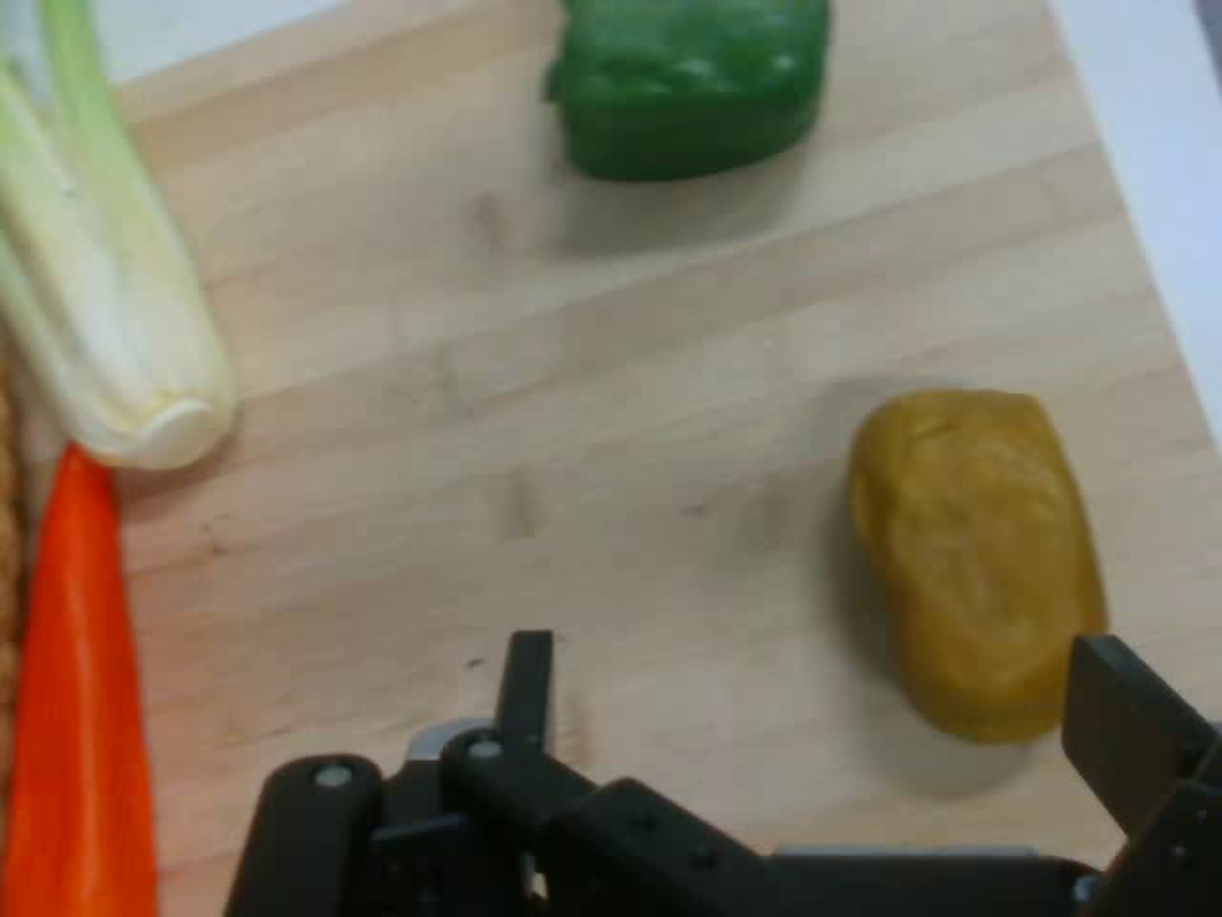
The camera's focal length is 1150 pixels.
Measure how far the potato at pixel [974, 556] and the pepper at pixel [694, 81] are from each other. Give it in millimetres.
153 mm
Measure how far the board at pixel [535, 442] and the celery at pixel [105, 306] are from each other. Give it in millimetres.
146 mm
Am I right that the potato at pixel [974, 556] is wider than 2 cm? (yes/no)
yes
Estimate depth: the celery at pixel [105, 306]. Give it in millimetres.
378 mm
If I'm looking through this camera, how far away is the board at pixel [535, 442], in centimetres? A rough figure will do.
37 cm
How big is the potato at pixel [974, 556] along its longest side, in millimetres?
95 mm
